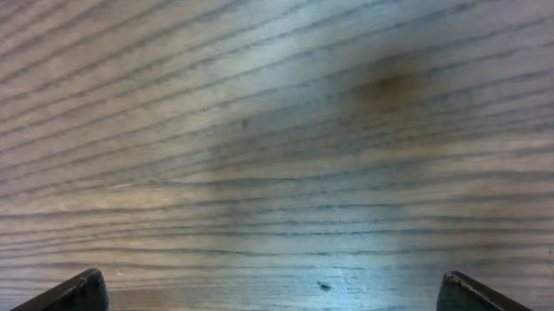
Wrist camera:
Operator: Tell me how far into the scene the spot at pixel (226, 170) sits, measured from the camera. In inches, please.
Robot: approx. 5.9 in
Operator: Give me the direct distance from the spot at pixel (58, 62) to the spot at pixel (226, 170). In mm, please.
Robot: approx. 89 mm
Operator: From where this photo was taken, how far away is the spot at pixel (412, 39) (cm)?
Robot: approx. 12.0 cm
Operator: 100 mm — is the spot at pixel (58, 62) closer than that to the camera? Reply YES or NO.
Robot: NO
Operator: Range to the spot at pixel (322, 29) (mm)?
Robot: approx. 125 mm
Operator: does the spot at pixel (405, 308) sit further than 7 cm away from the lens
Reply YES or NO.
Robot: YES
